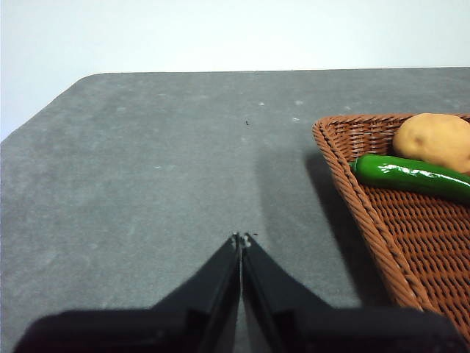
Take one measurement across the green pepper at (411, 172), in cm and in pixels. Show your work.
Actual size ≈ 3.0 cm
Opposite edges: (408, 190), (414, 160)
Size in the image = sqrt((414 - 408)^2 + (190 - 160)^2) = 31 px
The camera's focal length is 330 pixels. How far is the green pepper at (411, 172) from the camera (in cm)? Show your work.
Depth = focal length * actual size / size in the image = 330 * 3.0 / 31 = 31.9 cm
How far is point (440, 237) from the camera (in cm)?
28.4
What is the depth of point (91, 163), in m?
0.417
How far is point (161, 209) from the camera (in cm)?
34.0
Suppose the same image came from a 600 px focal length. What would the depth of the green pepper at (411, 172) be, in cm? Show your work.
Depth = focal length * actual size / size in the image = 600 * 3.0 / 31 = 58.1 cm
